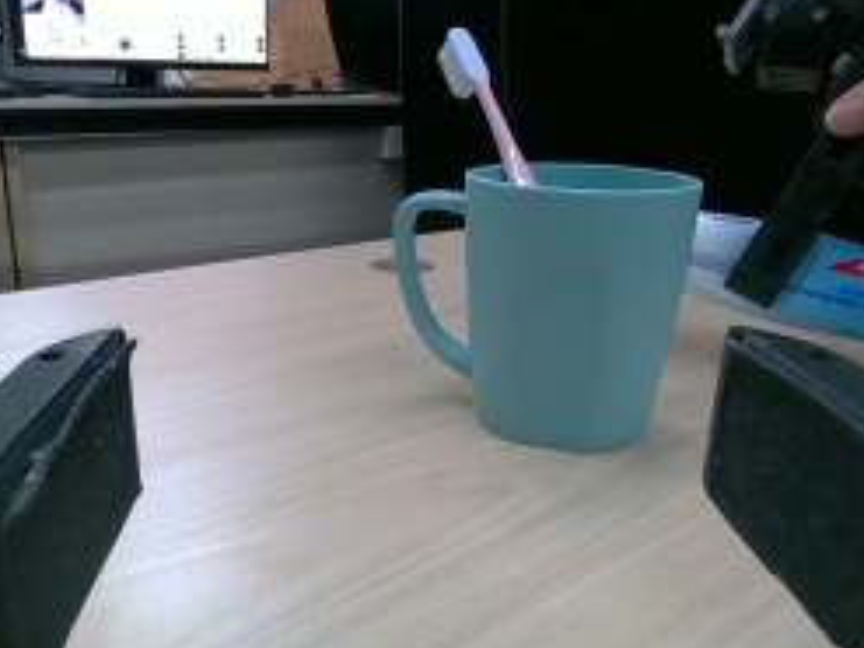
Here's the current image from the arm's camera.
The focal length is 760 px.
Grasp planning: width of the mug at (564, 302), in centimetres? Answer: My estimate is 10.8 centimetres.
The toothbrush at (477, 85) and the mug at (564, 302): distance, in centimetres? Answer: Close to 11.7 centimetres.
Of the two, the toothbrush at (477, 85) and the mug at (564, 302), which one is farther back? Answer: It would be the toothbrush.
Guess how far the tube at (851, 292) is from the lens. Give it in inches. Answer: Roughly 13.0 inches from the viewpoint.
